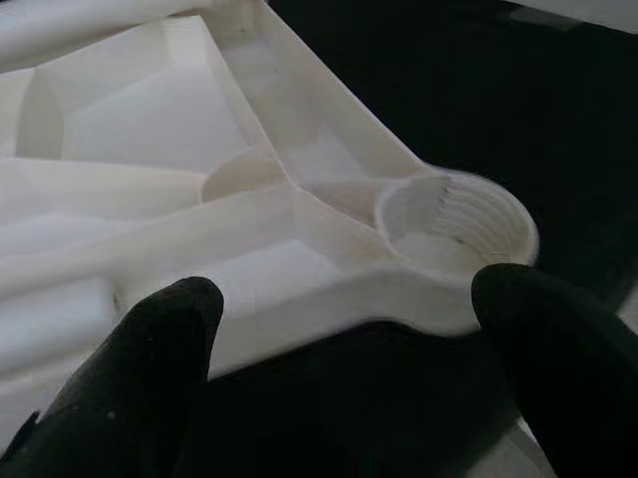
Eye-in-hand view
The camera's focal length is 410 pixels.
* **the spot at pixel (52,88) z distance from camera (m):** 0.236
* **estimated depth of the spot at pixel (43,99) (m):** 0.227
* **the spot at pixel (566,301) depth (m):** 0.074
* **est. distance the spot at pixel (85,69) to the spot at pixel (303,382) (m):** 0.228
* **estimated 3D distance, the spot at pixel (54,83) to the spot at pixel (52,88) (m):** 0.003
